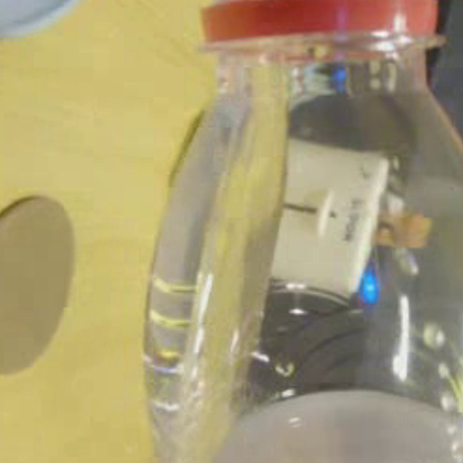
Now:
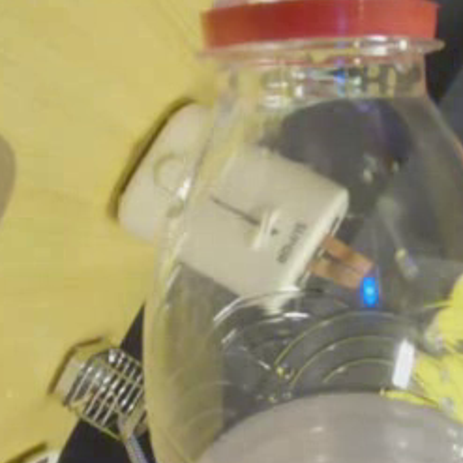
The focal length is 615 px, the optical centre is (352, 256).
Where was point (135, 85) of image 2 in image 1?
[155, 109]
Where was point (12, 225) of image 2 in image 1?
[86, 278]
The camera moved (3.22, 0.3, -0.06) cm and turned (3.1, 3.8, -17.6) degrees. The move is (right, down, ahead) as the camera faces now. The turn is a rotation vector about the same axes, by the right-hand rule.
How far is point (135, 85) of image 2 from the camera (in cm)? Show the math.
Match in image 1: (155, 109)
Lens distortion: too large to triangulate
Depth by eye ~ 45.6 cm
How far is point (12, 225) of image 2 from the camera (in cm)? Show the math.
Match in image 1: (86, 278)
Lens distortion: too large to triangulate
Depth by eye ~ 41.3 cm
